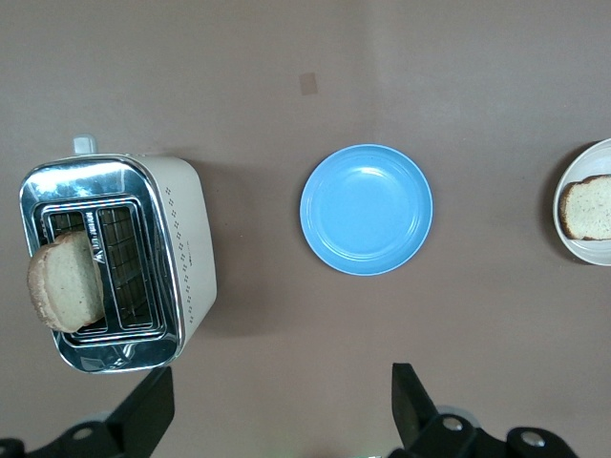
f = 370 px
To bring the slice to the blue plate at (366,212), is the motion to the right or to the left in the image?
right

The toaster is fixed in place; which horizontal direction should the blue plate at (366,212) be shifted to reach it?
left

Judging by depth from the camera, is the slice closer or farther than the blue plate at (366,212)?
closer

